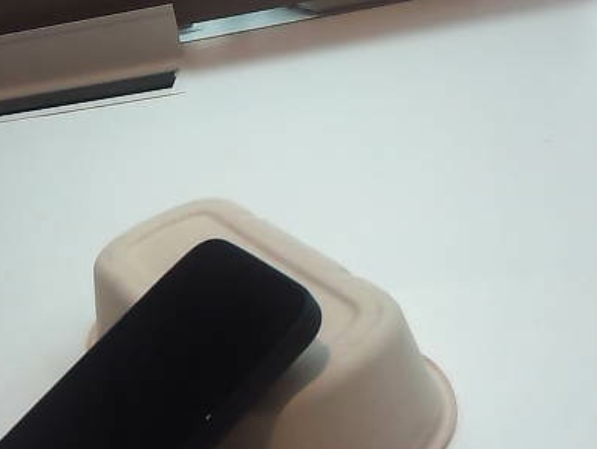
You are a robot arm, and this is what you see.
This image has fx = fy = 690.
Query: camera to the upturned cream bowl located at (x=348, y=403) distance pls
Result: 240 mm.
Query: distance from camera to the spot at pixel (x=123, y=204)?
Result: 474 mm.
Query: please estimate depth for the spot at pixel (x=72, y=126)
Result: 616 mm.
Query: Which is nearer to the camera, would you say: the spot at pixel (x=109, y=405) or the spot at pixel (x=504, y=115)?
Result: The spot at pixel (x=109, y=405).
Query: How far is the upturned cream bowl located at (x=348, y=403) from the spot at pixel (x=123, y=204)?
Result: 281 mm.
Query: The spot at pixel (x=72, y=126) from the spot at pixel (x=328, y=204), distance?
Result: 298 mm.
